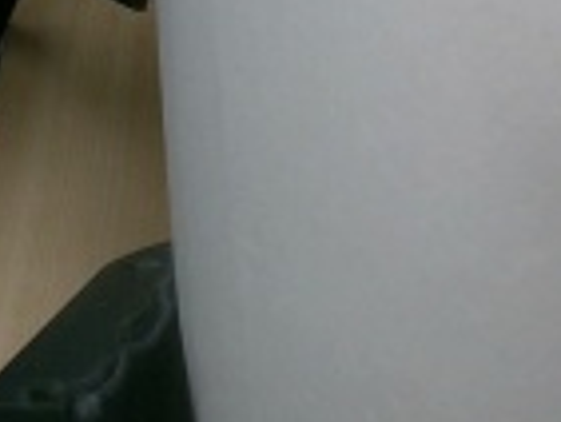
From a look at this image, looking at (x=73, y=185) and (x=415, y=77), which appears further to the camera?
(x=73, y=185)

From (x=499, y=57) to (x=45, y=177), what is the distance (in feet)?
0.893

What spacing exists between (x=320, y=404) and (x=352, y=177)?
18 mm

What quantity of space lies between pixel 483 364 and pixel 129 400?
31 mm

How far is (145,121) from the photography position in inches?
12.54

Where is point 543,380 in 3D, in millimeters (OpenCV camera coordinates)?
(19, 12, 59)

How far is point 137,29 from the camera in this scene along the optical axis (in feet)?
1.158

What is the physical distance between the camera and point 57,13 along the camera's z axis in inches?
14.65

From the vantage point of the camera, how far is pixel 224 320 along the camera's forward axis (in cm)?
7.3

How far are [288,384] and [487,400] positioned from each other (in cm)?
1.6

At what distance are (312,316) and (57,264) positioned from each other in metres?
0.232

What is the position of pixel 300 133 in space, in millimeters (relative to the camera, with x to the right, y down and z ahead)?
(2, -6, 64)

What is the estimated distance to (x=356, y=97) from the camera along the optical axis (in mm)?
61

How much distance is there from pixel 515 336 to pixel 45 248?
0.250 m

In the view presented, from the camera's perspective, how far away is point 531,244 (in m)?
0.058

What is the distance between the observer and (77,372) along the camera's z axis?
7.3 centimetres

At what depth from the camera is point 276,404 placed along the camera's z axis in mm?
69

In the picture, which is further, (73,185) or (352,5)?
(73,185)

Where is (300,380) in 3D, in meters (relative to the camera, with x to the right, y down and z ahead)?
(0.002, 0.013, 0.067)

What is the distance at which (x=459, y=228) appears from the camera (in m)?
0.059

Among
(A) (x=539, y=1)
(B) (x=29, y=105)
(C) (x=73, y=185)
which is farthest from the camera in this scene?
(B) (x=29, y=105)

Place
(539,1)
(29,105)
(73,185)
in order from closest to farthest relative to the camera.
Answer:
(539,1) → (73,185) → (29,105)
